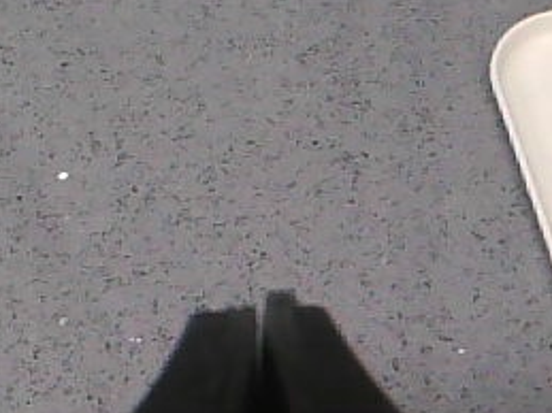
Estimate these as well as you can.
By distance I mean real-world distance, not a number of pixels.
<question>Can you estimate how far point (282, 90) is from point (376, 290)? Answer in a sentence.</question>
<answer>The estimated distance from point (282, 90) to point (376, 290) is 11.5 cm.</answer>
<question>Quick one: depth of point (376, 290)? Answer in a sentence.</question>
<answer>From the viewpoint of this photo, point (376, 290) is 45.5 cm away.</answer>
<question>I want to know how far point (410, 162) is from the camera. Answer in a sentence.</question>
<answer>The estimated depth of point (410, 162) from the camera is 48.2 cm.</answer>
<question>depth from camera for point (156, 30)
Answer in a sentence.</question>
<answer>The camera is separated from point (156, 30) by 53.7 cm.</answer>
